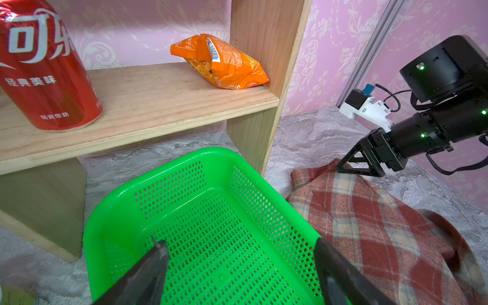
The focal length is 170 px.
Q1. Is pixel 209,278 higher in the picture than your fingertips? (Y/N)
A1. N

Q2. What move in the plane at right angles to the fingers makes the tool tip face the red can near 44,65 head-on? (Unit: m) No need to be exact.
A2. 0.17 meters to the left, 0.08 meters up

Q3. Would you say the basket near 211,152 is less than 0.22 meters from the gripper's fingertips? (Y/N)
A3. N

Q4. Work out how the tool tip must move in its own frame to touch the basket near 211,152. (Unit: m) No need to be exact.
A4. 0.07 meters to the left, 0.08 meters down, 0.26 meters forward

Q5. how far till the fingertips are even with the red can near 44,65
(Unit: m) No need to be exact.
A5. about 0.10 meters

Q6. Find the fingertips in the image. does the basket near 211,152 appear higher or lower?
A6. higher

